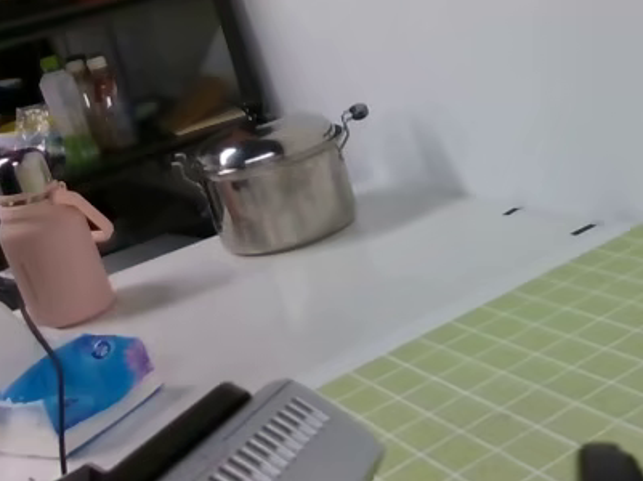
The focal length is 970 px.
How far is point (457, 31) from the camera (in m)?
1.288
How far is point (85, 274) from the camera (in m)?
1.233
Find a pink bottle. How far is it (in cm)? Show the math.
Position in the image: (52, 250)
Edges: (44, 190), (81, 323)
Span in pixels = √((81 − 44)² + (323 − 190)²) = 138 px
Real span ≈ 16.9 cm
Depth = focal length × real span / span in pixels = 970 × 16.9 / 138 = 118.8 cm
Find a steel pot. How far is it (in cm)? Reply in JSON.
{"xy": [284, 186], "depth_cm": 132.1}
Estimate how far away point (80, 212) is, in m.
1.247
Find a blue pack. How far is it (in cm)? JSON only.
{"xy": [77, 387], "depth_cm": 91.5}
